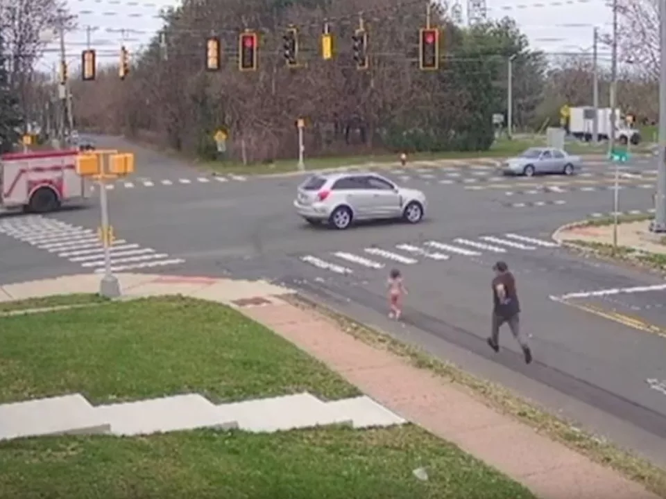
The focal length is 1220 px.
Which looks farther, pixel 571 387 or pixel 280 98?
pixel 280 98

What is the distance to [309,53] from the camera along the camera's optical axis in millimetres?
72487

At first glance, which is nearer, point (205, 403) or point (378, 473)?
point (378, 473)

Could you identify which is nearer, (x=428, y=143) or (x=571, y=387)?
(x=571, y=387)

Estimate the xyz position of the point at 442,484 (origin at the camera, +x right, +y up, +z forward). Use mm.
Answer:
(933, -1994, 10409)

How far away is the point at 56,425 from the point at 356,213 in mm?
22754

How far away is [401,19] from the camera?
72460 millimetres

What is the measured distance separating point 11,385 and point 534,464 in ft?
19.3

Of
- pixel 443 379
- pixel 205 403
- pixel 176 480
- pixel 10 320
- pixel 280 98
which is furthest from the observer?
pixel 280 98

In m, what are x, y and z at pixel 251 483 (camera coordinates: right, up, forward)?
(-0.65, -1.85, 9.69)

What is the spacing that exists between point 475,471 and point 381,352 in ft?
20.8

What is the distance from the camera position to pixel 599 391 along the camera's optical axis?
610 inches

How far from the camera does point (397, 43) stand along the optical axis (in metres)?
72.7

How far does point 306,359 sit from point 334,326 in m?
3.30

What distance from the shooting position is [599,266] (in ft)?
88.7

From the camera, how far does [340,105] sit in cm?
7339

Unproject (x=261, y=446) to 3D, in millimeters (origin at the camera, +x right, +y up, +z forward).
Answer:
(-656, -1803, 11170)

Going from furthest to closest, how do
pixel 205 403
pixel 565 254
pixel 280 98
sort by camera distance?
pixel 280 98 → pixel 565 254 → pixel 205 403

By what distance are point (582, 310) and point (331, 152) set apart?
53126 mm

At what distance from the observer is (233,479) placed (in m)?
9.79

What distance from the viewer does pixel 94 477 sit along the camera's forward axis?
953 centimetres

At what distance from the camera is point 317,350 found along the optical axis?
1731 centimetres

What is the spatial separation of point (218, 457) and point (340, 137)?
65.9 m
